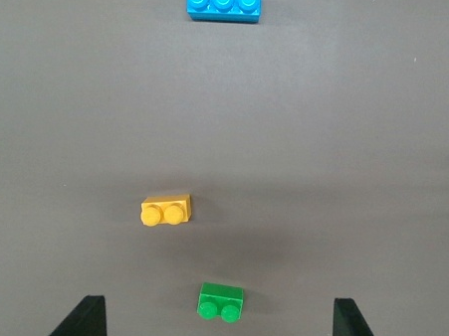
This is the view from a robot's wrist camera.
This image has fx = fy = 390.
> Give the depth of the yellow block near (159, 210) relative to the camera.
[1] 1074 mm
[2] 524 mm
2
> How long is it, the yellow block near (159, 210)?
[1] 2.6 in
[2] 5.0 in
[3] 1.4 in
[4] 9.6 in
1
